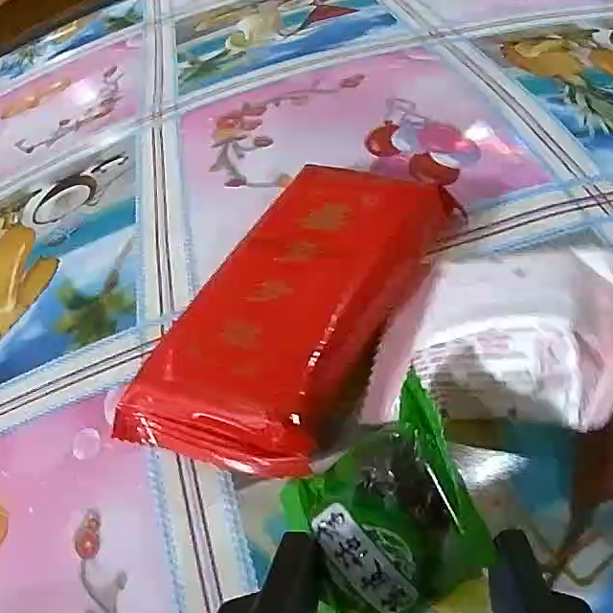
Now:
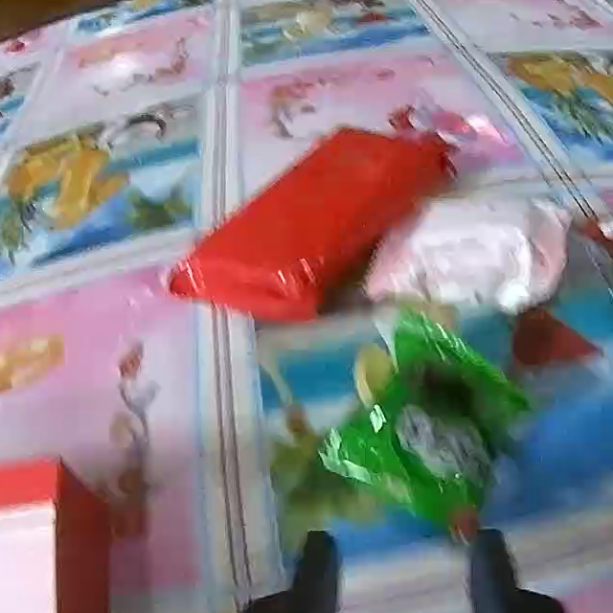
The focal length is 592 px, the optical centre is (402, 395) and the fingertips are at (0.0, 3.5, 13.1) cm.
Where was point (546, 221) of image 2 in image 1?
[597, 295]
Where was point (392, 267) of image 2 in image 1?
[397, 382]
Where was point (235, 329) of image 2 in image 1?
[209, 489]
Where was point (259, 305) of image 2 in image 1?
[232, 455]
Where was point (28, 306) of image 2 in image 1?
out of view
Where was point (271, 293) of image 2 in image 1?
[246, 438]
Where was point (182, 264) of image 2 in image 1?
[128, 395]
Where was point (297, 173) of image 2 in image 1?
[256, 247]
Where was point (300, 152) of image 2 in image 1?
[258, 212]
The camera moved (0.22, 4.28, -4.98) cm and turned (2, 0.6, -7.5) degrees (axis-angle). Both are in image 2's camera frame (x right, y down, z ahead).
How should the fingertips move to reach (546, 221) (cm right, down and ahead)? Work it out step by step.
Match in image 1: (597, 295)
Lens distortion: small
Corrected for the turn = (597, 295) rotated by (-2, -0.6, 7.5) degrees = (599, 342)
Shift in y = 342 - 221 = 121 px
Pixels from centre = 342 - 395 = -53 px
Depth = (focal length * move down - pixels from centre * move ahead) / shift = (592 * 4.28 - (-53) * (-4.98)) / 121 = (2533.76 - 263.94) / 121 = 2269.82 / 121 = 18.8 cm
Right of the camera ~ 4.8 cm
Down from the camera ~ -5.8 cm
Offset = (right, down, depth) - fingertips = (4.8, -5.8, 18.8) - (0.0, 3.5, 13.1) = (4.8, -9.3, 5.7) cm
Would closing now pinch that exact spot? no
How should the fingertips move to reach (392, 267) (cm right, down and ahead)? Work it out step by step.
Match in image 1: (397, 382)
Lens distortion: small
Corrected for the turn = (397, 382) rotated by (-2, -0.6, 7.5) degrees = (391, 402)
Shift in y = 402 - 267 = 135 px
Pixels from centre = 402 - 395 = 7 px
Depth = (focal length * move down - pixels from centre * move ahead) / shift = (592 * 4.28 - 7 * (-4.98)) / 135 = (2533.76 - (-34.86)) / 135 = 2568.62 / 135 = 19.0 cm
Right of the camera = (x - centre x) * depth / focal length = (392 - 402) * 19.0 / 592 = -0.3 cm
Down from the camera = (y - centre y) * depth / focal length = (267 - 395) * 19.0 / 592 = -4.1 cm
Offset = (right, down, depth) - fingertips = (-0.3, -4.1, 19.0) - (0.0, 3.5, 13.1) = (-0.3, -7.6, 5.9) cm
Would closing now pinch that exact spot? no
